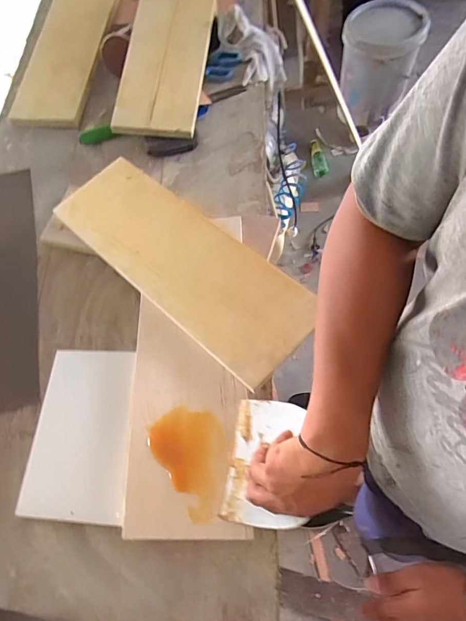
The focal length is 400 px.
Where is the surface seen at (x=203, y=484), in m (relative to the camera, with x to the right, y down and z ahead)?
(-0.038, 0.221, 0.485)

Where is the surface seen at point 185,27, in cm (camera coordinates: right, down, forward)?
(-10.9, -61.8, 95.7)

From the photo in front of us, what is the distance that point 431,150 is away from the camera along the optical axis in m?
0.282

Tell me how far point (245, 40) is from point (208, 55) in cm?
8.5

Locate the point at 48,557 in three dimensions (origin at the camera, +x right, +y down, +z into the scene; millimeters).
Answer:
(-244, 327, 488)

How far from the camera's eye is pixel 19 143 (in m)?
0.888

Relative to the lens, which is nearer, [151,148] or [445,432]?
[445,432]

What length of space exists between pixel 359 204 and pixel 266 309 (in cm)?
25.3

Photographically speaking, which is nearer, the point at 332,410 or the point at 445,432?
the point at 445,432

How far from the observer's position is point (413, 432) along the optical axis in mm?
336

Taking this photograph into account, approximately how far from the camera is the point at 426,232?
0.335 metres

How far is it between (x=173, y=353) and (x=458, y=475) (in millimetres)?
387

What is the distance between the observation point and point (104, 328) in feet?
2.152

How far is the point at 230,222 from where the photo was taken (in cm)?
68.1

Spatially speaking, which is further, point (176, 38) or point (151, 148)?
point (176, 38)

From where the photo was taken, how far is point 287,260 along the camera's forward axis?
1.657 metres

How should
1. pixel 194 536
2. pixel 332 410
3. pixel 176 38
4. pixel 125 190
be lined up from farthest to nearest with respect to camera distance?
pixel 176 38 > pixel 125 190 > pixel 194 536 > pixel 332 410

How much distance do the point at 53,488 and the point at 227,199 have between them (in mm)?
545

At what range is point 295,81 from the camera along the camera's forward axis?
78.39 inches

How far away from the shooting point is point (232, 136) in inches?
32.90

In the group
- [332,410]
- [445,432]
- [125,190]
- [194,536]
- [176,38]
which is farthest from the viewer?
[176,38]

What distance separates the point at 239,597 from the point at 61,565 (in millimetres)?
234

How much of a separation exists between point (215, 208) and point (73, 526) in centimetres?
54.4
